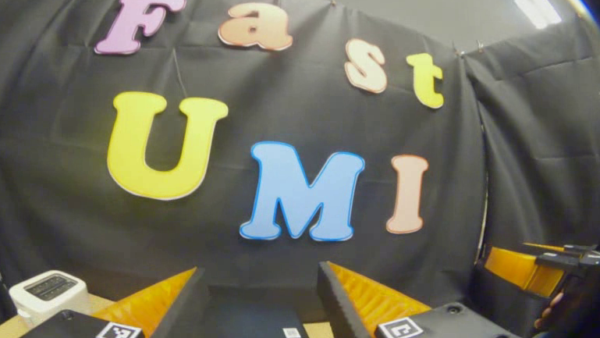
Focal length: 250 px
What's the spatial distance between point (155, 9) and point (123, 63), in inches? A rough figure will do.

~12 inches

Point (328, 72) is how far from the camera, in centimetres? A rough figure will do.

~79 centimetres

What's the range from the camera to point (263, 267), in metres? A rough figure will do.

~0.67 metres

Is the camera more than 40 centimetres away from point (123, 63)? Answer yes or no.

yes

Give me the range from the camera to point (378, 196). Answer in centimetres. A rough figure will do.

~81 centimetres

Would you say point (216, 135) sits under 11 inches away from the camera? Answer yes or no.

no

